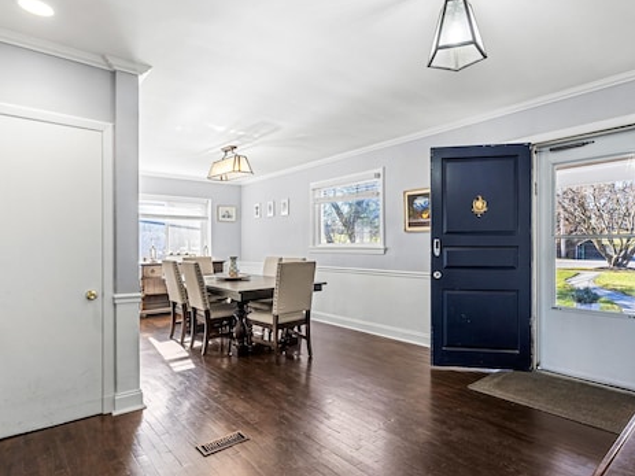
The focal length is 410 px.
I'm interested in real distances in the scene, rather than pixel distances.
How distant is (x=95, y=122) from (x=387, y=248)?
10.9ft

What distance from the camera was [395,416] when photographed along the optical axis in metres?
2.69

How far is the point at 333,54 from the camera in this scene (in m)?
2.79

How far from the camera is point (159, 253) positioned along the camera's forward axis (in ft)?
24.2

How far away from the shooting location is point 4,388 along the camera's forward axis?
103 inches

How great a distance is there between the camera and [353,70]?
120 inches

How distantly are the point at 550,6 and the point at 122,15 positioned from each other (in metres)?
2.37

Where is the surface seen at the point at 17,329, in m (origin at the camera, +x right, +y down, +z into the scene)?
(-1.84, 0.57, 2.65)

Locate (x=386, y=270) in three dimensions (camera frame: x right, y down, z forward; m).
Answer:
(0.88, 0.42, 5.04)

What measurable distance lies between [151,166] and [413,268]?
14.6 ft

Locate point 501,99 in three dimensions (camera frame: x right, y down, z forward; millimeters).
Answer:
(1651, -1235, 3550)

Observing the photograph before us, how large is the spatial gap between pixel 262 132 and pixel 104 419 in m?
3.11

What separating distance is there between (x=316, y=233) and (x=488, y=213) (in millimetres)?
3080

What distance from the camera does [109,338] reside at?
2.94m

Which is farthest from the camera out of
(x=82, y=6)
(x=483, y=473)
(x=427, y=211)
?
(x=427, y=211)

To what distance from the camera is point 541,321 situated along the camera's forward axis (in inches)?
139

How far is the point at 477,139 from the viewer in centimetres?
405

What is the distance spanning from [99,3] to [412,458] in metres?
2.97

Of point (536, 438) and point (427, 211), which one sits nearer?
point (536, 438)

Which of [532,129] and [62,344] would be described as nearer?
[62,344]

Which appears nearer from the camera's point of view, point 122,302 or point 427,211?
point 122,302

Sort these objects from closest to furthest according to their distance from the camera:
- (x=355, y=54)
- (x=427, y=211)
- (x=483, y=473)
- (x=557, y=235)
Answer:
1. (x=483, y=473)
2. (x=355, y=54)
3. (x=557, y=235)
4. (x=427, y=211)

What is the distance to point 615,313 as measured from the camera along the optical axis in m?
3.09
